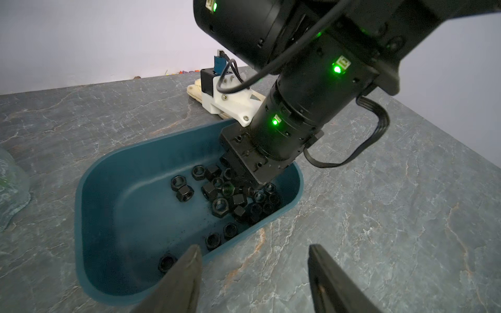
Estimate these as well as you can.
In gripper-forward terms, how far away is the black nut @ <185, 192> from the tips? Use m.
0.132
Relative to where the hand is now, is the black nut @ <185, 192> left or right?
left
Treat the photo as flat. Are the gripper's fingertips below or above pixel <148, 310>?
above
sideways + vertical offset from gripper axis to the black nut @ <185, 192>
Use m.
0.093 to the left, 0.067 down
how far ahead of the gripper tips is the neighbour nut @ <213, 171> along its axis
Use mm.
167
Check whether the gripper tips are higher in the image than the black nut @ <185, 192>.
no
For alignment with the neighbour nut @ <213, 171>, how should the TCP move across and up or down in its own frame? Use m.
0.060 to the left, 0.056 down
